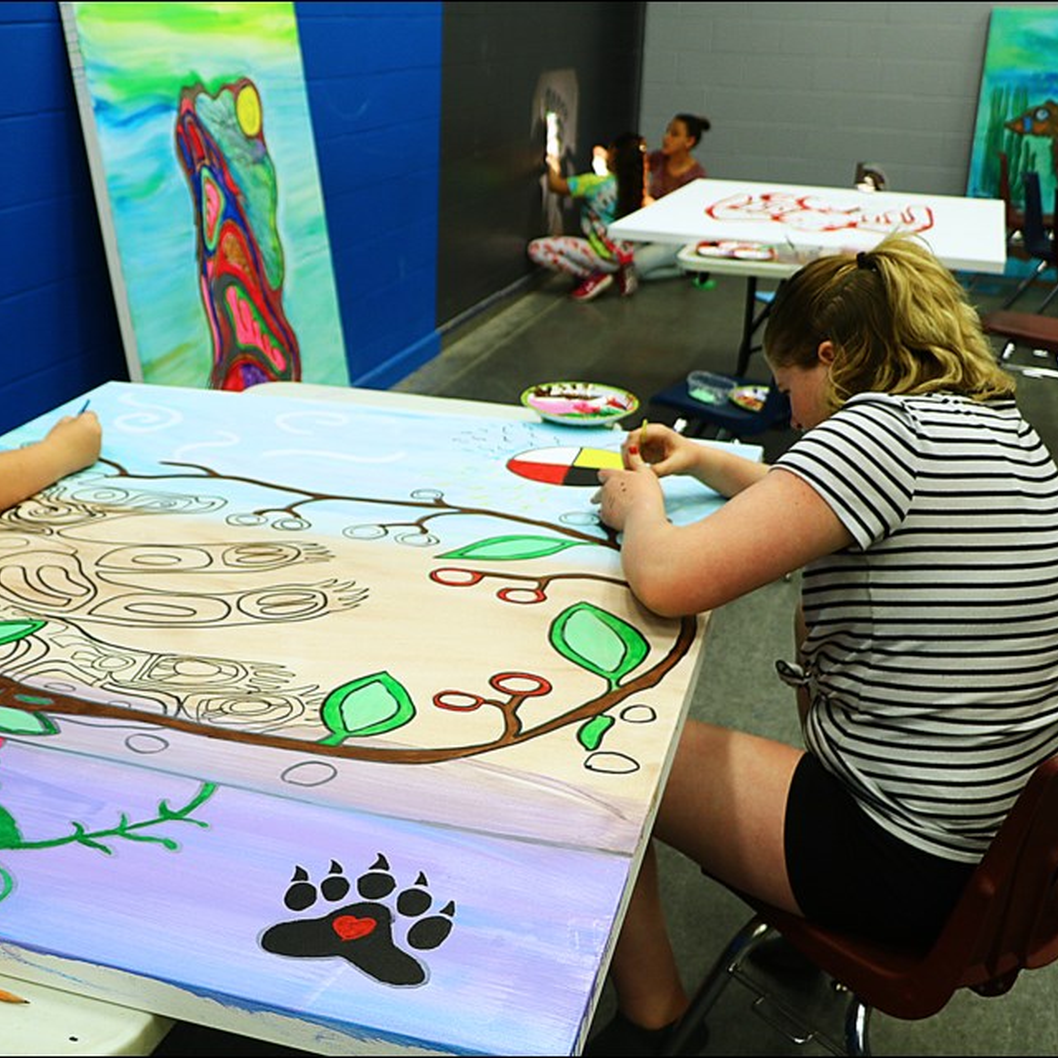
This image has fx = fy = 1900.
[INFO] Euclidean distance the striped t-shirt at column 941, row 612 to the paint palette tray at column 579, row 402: 1.10 meters
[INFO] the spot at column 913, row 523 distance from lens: 2.49 meters
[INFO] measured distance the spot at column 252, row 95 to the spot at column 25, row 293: 1.11 meters
